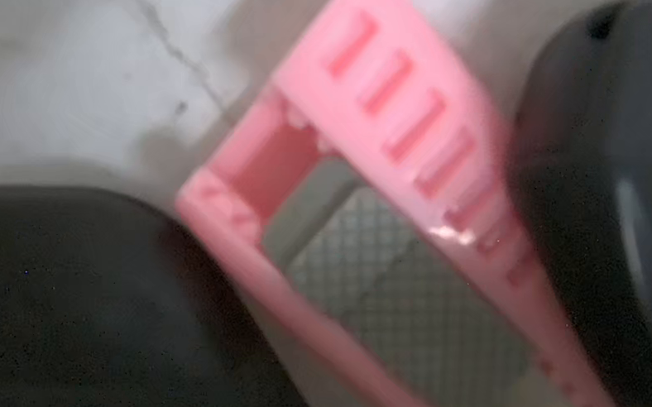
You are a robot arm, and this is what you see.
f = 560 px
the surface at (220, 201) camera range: 6.6 cm
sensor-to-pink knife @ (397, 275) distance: 6.8 cm
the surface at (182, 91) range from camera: 7.1 cm
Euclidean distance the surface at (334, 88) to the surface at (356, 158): 0.8 cm
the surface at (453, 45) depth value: 6.9 cm
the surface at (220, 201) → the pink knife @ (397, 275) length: 2.3 cm
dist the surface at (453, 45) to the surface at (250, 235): 3.2 cm
